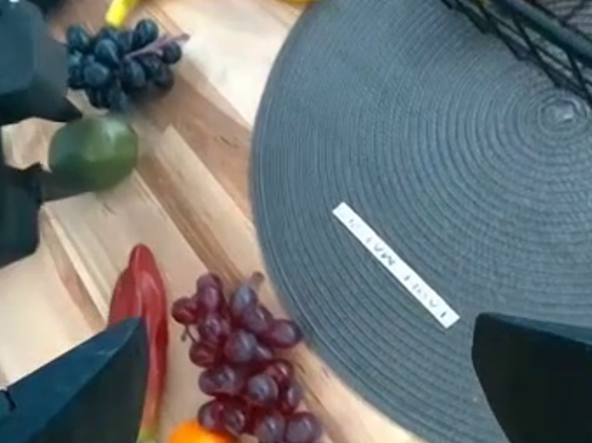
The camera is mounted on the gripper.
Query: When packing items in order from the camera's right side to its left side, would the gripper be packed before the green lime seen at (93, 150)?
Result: yes
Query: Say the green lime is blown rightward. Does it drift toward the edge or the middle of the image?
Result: the middle
